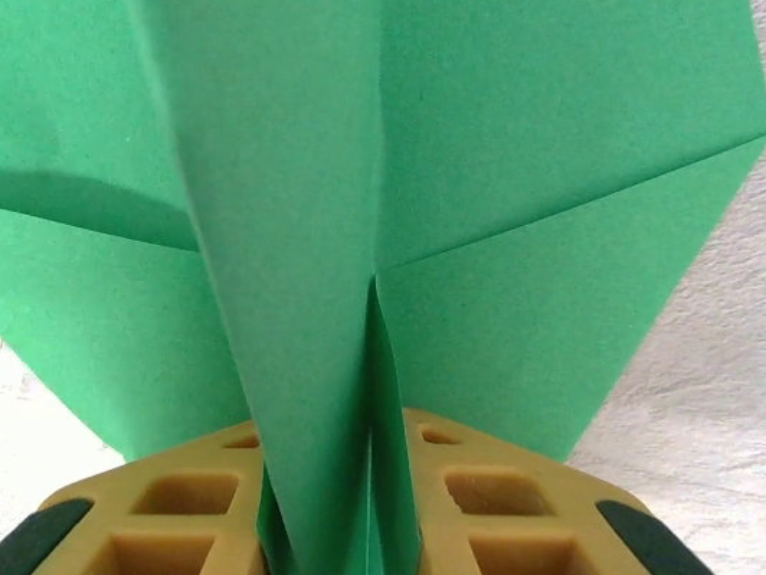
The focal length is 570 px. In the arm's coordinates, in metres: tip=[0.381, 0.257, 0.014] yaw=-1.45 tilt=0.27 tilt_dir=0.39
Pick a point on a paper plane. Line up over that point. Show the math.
Paper plane: at (488, 104)
Where the gripper would land: (344, 436)
Offset right in the image ≈ 0.021 m
Offset up in the image ≈ 0.054 m
Image right, in the arm's axes = (cos(yaw), sin(yaw)) = (cos(-1.45), sin(-1.45)) = (0.121, -0.993)
Image up, in the arm's axes = (-sin(yaw), cos(yaw)) = (0.993, 0.121)
Move = offset right × image right + offset up × image up = 0.021 × (0.121, -0.993) + 0.054 × (0.993, 0.121) = (0.056, -0.014) m
Goal = tip + move = (0.381, 0.257) + (0.056, -0.014) = (0.437, 0.243) m
Length of the move = √(0.056² + (-0.014)²) = 0.058 m
Already lined up (within 0.02 m)? 0.058 ≥ 0.02, so no
